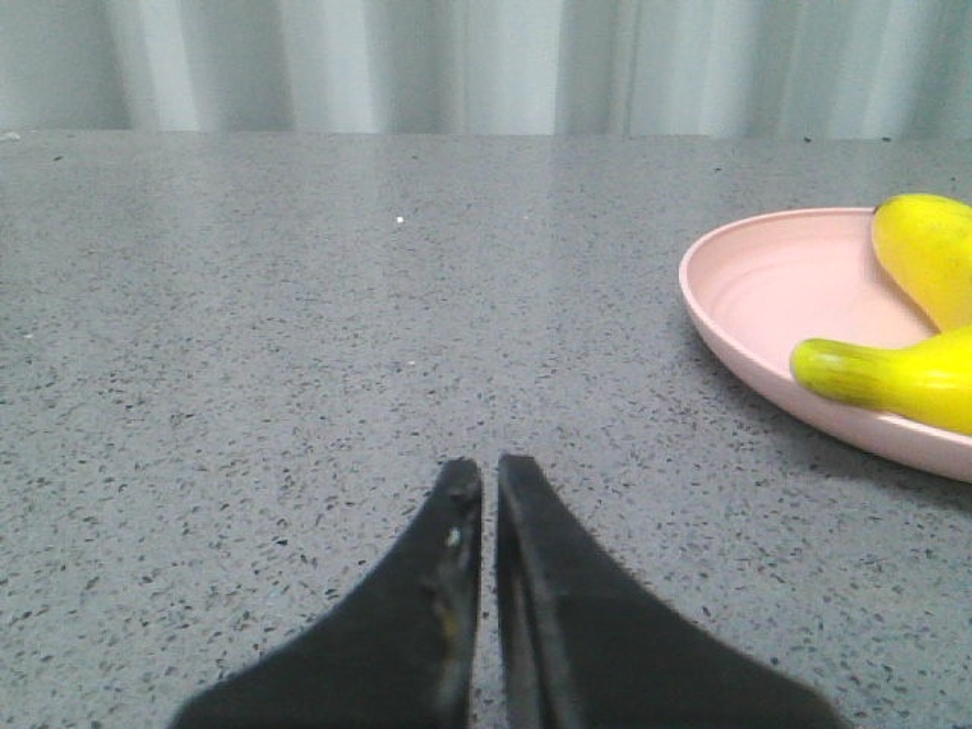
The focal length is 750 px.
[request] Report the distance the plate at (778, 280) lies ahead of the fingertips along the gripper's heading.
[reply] Something like 9.1 in.
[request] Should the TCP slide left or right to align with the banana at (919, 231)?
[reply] The answer is right.
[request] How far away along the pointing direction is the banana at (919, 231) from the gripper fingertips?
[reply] About 8.0 in, forward only.
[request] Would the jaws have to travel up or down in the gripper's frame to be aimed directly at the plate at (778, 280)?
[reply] The gripper should go down.
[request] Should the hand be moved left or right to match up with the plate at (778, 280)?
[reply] My answer: right.
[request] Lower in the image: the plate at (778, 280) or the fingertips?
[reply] In the image, the fingertips appear lower than the plate at (778, 280).
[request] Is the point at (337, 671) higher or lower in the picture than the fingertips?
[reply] In the picture, the point at (337, 671) appears lower than the fingertips.
